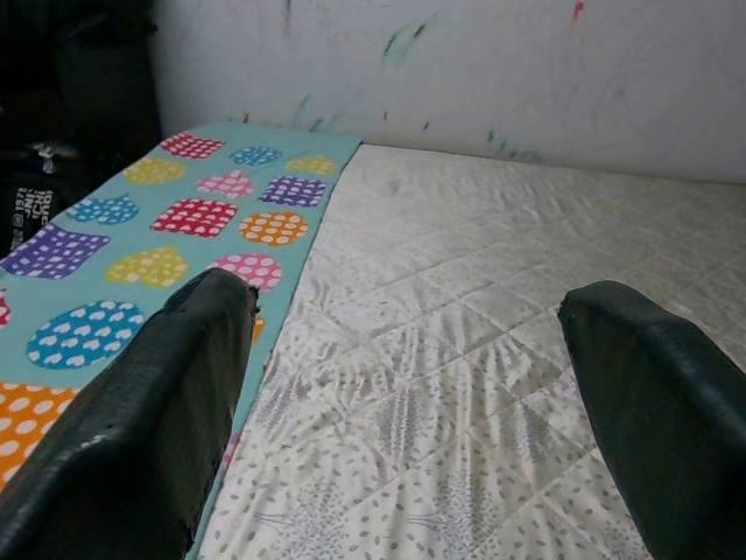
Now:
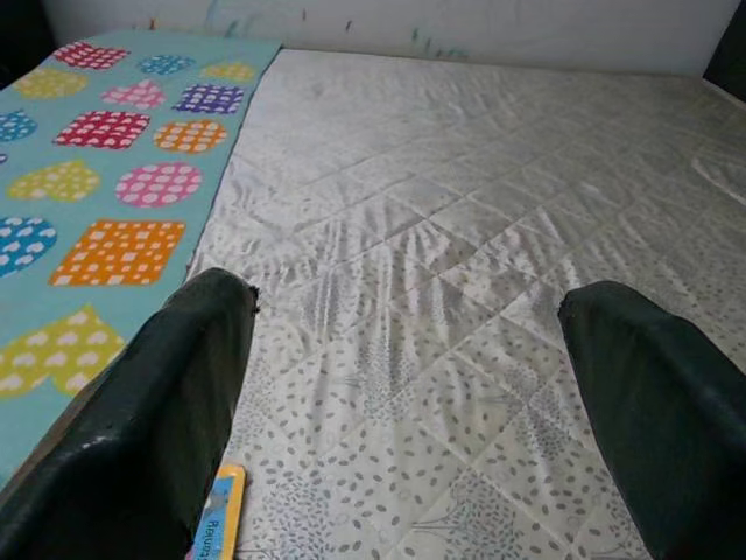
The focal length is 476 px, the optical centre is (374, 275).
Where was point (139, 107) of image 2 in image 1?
[228, 197]
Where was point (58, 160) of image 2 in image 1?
[153, 245]
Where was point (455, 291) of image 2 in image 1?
[539, 420]
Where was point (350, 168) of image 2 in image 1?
[426, 271]
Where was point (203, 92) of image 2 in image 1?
[287, 184]
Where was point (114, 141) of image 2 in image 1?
[204, 229]
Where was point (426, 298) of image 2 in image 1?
[508, 426]
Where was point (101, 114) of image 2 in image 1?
[195, 202]
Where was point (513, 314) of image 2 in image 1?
hidden
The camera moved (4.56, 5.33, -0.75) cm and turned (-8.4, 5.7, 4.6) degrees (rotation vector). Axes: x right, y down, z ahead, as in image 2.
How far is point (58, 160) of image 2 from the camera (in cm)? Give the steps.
Same point in image 1: (153, 245)
Lens distortion: small
Without the rotation = (153, 245) rotated by (8.4, -5.7, -4.6) degrees = (83, 192)
Shift in y = 192 - 160 = 32 px
Pixels from centre = 192 - 275 = -83 px
Depth = (focal length * move down - pixels from centre * move ahead) / shift = (476 * 5.33 - (-83) * (-0.75)) / 32 = (2537.08 - 62.25) / 32 = 2474.83 / 32 = 77.3 cm
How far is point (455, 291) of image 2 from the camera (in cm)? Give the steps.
Same point in image 1: (539, 420)
Lens distortion: small
Without the rotation = (539, 420) rotated by (8.4, -5.7, -4.6) degrees = (491, 333)
Shift in y = 333 - 291 = 42 px
Pixels from centre = 333 - 275 = 58 px
Depth = (focal length * move down - pixels from centre * move ahead) / shift = (476 * 5.33 - 58 * (-0.75)) / 42 = (2537.08 - (-43.5)) / 42 = 2580.58 / 42 = 61.4 cm
